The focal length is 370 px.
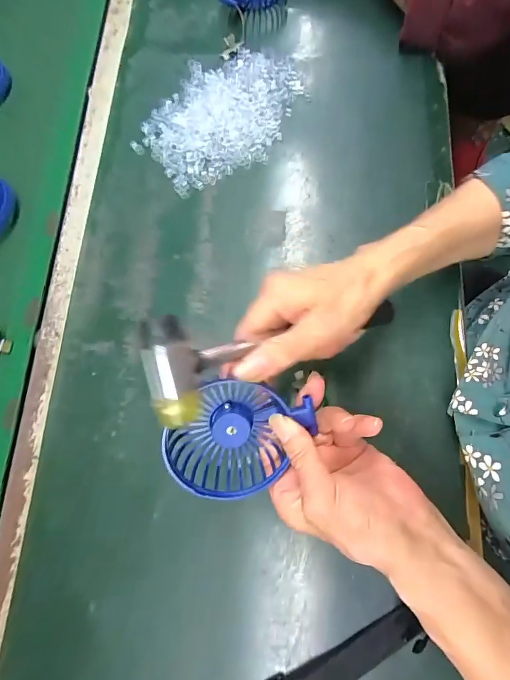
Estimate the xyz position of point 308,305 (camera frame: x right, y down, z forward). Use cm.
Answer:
(4.0, -2.5, 24.6)

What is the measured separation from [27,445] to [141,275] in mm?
196

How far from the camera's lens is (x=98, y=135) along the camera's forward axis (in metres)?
0.471

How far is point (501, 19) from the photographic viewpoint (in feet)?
1.187

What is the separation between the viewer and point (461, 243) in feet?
0.903

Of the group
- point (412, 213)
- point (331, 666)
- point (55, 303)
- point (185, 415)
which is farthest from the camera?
point (55, 303)

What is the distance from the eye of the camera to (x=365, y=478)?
238 millimetres

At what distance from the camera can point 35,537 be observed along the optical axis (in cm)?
35.5

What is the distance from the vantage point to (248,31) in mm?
471

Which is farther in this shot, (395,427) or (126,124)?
(126,124)

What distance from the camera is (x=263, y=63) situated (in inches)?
17.70

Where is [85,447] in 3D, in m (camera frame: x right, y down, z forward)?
(-0.151, 0.099, 0.384)

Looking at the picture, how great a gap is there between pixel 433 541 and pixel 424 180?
1.203 feet

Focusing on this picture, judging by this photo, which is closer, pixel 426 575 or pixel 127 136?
pixel 426 575

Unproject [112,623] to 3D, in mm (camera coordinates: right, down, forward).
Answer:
(-110, 234, 339)

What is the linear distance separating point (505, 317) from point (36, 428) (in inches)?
17.74

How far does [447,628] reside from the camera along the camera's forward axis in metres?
0.213

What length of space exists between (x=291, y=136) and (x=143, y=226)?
0.664ft

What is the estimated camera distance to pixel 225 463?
29.6cm

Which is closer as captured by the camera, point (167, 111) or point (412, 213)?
point (412, 213)

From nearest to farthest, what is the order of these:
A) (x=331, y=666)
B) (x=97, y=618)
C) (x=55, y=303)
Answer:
(x=331, y=666)
(x=97, y=618)
(x=55, y=303)

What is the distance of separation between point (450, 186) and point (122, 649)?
54.4 cm

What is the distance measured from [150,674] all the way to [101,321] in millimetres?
310
